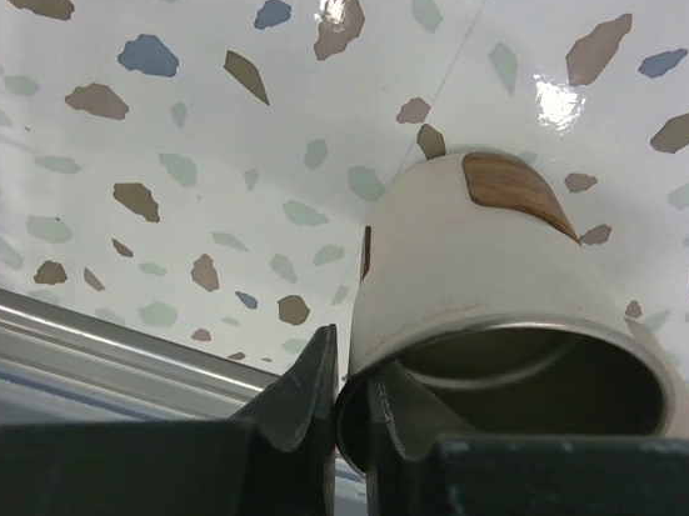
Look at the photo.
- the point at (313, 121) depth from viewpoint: 6.3 inches
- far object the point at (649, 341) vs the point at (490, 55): the point at (649, 341)
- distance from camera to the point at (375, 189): 6.8 inches
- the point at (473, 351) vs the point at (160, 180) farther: the point at (160, 180)
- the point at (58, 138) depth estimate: 6.9 inches
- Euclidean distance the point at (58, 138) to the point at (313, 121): 3.6 inches
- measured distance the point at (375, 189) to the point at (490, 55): 2.2 inches
